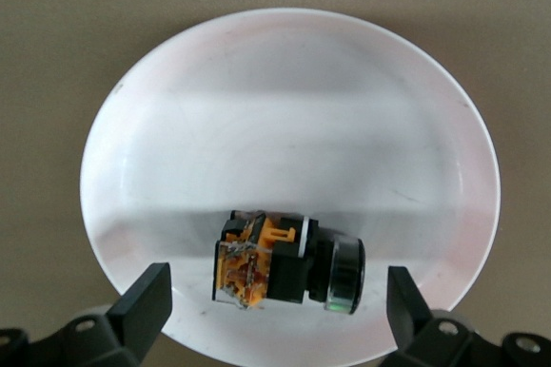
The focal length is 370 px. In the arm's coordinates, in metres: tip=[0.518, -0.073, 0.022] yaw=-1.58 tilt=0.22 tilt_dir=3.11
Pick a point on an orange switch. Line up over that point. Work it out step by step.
Orange switch: at (285, 270)
Going straight down, the gripper lands at: (282, 274)
Error right in the picture ~ 0.001 m
Error up in the picture ~ 0.003 m
Picture right, in the arm's axes = (cos(yaw), sin(yaw)) = (cos(-1.58), sin(-1.58)) = (-0.009, -1.000)
Picture up, in the arm's axes = (-sin(yaw), cos(yaw)) = (1.000, -0.009)
Move = error right * picture right + error up * picture up = 0.001 * (-0.009, -1.000) + 0.003 * (1.000, -0.009) = (0.003, -0.001) m
Goal = tip + move = (0.518, -0.073) + (0.003, -0.001) = (0.521, -0.074) m
Distance to move = sqrt(0.003**2 + (-0.001)**2) = 0.003 m
Lined up before moving (within 0.02 m)? 0.003 < 0.02, so yes
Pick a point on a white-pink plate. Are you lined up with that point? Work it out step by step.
White-pink plate: at (285, 101)
Going straight down, the gripper lands at: (282, 274)
Error right in the picture ~ 0.002 m
Error up in the picture ~ 0.073 m
Picture right, in the arm's axes = (cos(yaw), sin(yaw)) = (cos(-1.58), sin(-1.58)) = (-0.009, -1.000)
Picture up, in the arm's axes = (-sin(yaw), cos(yaw)) = (1.000, -0.009)
Move = error right * picture right + error up * picture up = 0.002 * (-0.009, -1.000) + 0.073 * (1.000, -0.009) = (0.073, -0.003) m
Goal = tip + move = (0.518, -0.073) + (0.073, -0.003) = (0.591, -0.076) m
Distance to move = sqrt(0.073**2 + (-0.003)**2) = 0.073 m
Lined up (within 0.02 m)? 0.073 >= 0.02, so no
